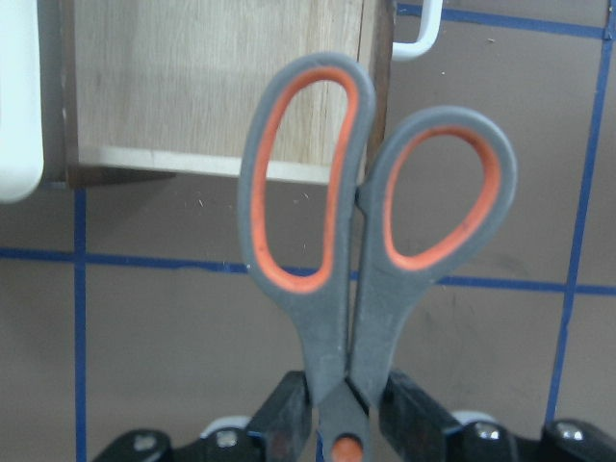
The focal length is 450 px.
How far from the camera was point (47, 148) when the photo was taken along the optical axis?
0.655 feet

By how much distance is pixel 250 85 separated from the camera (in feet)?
0.926

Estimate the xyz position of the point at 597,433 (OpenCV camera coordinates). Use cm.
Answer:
(6.6, 4.6, 10.2)

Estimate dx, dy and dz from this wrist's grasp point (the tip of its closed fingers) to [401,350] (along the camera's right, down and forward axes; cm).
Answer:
(8.1, 6.1, 28.8)

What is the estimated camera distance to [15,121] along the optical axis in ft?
0.625

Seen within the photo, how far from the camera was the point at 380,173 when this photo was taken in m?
0.133

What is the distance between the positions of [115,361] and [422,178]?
344mm

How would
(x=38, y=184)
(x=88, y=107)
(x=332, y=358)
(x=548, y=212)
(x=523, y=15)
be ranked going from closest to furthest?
(x=332, y=358), (x=38, y=184), (x=88, y=107), (x=523, y=15), (x=548, y=212)

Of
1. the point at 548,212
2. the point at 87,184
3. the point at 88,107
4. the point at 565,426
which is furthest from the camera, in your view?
the point at 548,212

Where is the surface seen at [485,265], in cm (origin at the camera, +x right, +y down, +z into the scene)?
(17.4, 3.2, 44.0)

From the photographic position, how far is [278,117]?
0.447 feet

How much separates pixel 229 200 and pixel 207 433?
321 millimetres

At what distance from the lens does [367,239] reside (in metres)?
0.134

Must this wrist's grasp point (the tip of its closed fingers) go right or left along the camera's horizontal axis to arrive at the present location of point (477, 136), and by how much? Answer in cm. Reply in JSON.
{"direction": "right", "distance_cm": 3.8}

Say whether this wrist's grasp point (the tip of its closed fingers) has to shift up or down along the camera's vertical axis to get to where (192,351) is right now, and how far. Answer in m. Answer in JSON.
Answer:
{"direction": "down", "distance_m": 0.059}

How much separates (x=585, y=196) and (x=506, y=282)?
0.113m

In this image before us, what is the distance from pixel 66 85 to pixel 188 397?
336mm

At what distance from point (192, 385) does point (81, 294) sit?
0.137 m

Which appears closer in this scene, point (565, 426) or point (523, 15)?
point (565, 426)

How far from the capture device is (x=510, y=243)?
0.439m

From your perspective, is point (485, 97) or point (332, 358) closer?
point (332, 358)

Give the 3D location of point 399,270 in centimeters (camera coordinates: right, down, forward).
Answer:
(2.7, 1.1, 13.3)

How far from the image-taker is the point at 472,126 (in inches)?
5.27

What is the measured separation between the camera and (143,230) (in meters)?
0.415

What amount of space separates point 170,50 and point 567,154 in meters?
0.369

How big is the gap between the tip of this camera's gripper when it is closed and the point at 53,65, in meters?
0.182

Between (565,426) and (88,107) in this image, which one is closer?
(565,426)
